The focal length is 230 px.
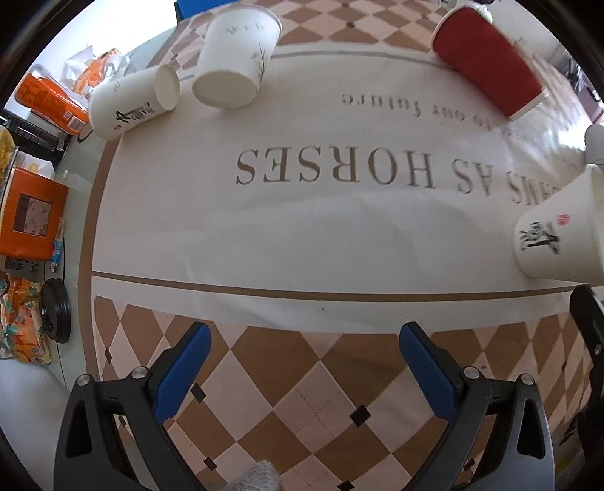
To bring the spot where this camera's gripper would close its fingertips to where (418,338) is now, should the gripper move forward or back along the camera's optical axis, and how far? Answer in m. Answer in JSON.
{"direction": "back", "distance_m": 0.039}

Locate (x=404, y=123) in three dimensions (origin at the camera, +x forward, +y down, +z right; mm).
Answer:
(147, -103, 79)

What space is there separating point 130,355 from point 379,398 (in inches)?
8.37

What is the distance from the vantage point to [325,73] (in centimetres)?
16.1

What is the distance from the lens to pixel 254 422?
0.136 metres

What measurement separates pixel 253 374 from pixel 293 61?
0.272 metres

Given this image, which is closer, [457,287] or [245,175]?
[457,287]

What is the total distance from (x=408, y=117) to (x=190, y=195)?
0.605 ft

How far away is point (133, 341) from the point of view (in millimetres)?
156

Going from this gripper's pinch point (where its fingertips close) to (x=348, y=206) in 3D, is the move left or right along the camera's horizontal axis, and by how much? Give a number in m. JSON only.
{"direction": "right", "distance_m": 0.029}

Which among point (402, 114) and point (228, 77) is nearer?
point (228, 77)

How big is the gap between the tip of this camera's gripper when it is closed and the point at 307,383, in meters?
0.050

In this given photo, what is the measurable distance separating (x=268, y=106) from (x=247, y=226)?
0.105m

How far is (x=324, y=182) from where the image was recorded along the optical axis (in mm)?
150

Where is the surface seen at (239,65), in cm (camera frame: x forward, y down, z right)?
(12.1, -13.8, -4.6)

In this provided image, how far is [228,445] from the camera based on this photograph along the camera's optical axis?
13.6 centimetres

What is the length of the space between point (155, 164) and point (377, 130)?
19.5 cm

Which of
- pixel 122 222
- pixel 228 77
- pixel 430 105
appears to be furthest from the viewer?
pixel 122 222

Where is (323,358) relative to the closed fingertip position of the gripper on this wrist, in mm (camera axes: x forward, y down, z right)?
(7, 31, 13)

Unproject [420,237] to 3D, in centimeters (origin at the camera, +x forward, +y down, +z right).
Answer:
(13.8, -1.2, 7.6)

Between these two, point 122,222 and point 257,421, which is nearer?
point 257,421

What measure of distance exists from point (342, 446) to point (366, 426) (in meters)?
0.025

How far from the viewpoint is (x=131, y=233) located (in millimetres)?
167

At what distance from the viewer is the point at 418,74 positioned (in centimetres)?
15.1

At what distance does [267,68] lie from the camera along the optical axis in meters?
0.170

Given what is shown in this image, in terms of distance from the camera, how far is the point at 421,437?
0.390ft

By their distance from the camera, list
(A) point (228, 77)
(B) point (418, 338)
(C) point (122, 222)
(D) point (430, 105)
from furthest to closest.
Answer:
(C) point (122, 222)
(D) point (430, 105)
(A) point (228, 77)
(B) point (418, 338)
